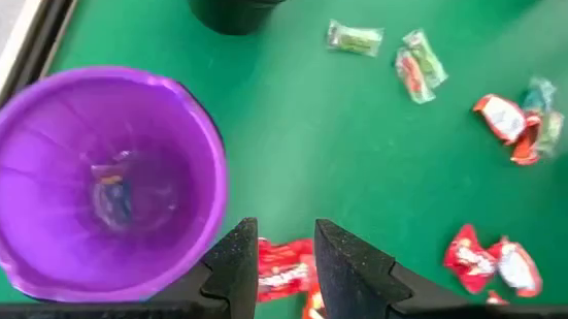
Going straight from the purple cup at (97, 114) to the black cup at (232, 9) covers 6.6in.
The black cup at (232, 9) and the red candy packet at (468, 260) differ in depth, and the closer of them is the black cup.
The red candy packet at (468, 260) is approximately 1.8in in width.
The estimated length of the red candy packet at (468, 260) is 2.7in.
